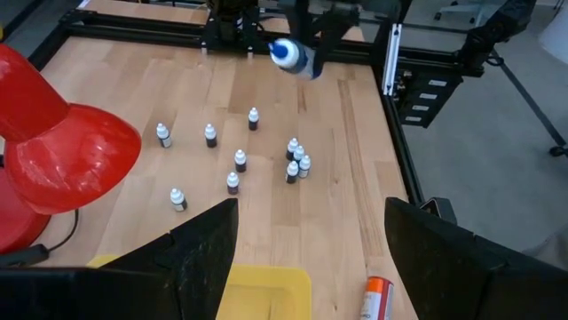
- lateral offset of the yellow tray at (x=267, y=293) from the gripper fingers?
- Left 1.4 inches.
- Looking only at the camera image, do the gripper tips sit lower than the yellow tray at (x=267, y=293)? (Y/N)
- N.
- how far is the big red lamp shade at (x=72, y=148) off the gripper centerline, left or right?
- Left 7.9 inches.
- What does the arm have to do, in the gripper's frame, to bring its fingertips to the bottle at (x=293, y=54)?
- Left 0.1 inches, up 2.4 inches, forward 9.9 inches.
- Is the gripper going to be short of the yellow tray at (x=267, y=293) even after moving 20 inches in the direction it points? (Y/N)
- N.
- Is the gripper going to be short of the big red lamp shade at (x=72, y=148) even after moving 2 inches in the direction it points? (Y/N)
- Y.
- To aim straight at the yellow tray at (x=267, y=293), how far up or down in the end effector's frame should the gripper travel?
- Down 9.3 inches.
